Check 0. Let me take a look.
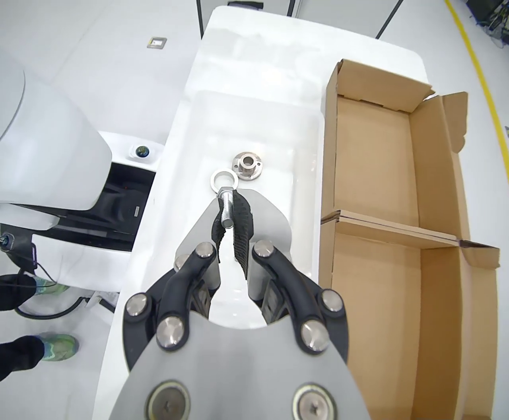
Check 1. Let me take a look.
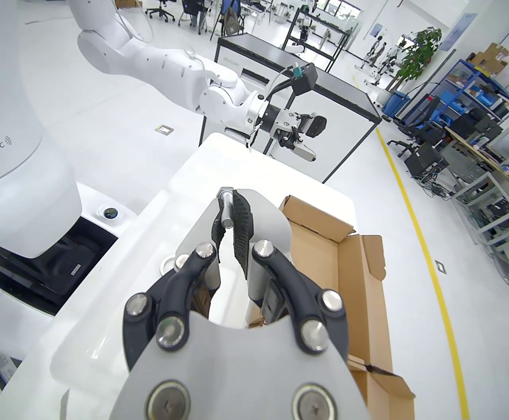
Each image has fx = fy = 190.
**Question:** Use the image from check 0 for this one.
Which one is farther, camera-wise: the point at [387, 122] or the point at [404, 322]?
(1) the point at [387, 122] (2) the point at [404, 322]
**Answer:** 1

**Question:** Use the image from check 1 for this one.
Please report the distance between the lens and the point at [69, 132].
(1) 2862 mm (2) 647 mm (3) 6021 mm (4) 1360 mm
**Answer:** 4

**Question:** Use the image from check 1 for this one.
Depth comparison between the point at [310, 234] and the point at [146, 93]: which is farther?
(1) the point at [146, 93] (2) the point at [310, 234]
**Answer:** 1

